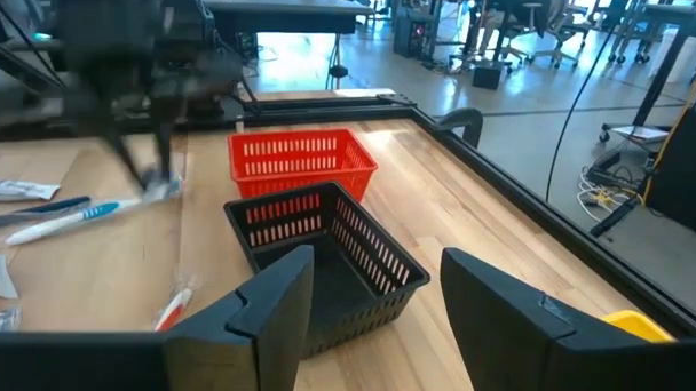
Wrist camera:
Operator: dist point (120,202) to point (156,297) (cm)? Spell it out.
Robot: Fifteen centimetres
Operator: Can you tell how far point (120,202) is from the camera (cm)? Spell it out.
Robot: Forty centimetres
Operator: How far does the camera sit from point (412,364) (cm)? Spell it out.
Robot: Twenty-seven centimetres
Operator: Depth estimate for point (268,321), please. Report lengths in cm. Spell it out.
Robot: Six centimetres
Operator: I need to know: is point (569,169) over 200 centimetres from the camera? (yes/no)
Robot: Yes
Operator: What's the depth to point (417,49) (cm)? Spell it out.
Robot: Four hundred seventy-two centimetres
